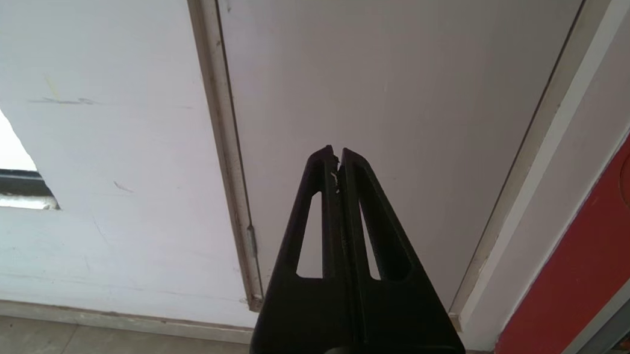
depth of the spot at pixel (174, 115)	27 inches
the spot at pixel (274, 56) depth from viewpoint	24 inches
the spot at pixel (87, 259) depth (from camera)	39 inches
distance between the spot at pixel (544, 221) and the spot at pixel (274, 56)	23 inches
the spot at pixel (41, 324) observed depth	48 inches
the spot at pixel (124, 15) depth estimate	22 inches
distance from camera to the spot at pixel (544, 221)	29 inches
